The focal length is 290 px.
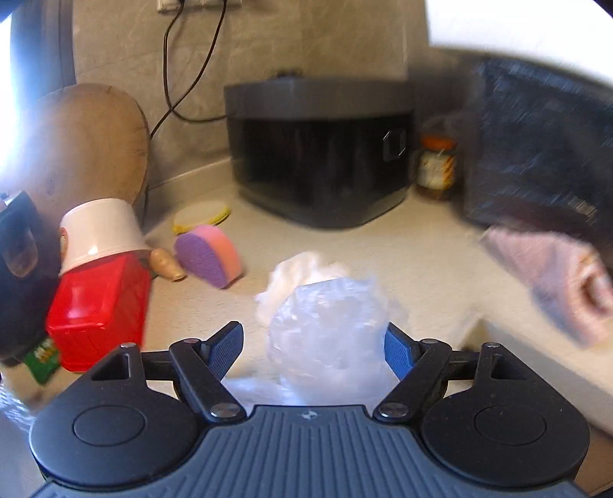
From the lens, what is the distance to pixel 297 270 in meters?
0.287

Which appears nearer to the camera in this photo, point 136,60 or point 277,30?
point 136,60

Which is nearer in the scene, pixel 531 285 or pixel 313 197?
pixel 531 285

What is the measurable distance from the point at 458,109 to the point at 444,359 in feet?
2.170

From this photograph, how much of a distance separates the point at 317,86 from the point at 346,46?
37.2 cm

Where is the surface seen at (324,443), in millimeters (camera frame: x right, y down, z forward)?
(2, 36, 47)

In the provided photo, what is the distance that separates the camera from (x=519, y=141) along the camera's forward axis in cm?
27.0

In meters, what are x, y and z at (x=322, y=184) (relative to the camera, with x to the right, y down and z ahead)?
(0.014, -0.101, 0.383)

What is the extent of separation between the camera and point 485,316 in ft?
0.855

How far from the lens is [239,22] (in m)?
0.480

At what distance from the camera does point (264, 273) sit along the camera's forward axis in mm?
355

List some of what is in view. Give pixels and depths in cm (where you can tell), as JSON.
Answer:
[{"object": "black appliance", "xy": [318, 153], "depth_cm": 35.9}, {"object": "striped cloth", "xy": [556, 276], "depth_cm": 23.2}, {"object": "crumpled clear plastic bag", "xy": [326, 326]}, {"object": "jar", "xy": [437, 169], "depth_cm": 45.2}, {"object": "purple sponge", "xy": [209, 257], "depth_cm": 30.7}, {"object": "white tissue", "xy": [303, 276], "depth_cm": 28.0}]

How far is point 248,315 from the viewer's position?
29.7cm

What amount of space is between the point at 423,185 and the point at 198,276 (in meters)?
0.407

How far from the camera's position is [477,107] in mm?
303

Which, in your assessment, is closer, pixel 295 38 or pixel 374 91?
pixel 374 91

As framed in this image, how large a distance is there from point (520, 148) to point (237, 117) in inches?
16.72

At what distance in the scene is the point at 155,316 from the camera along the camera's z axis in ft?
0.986
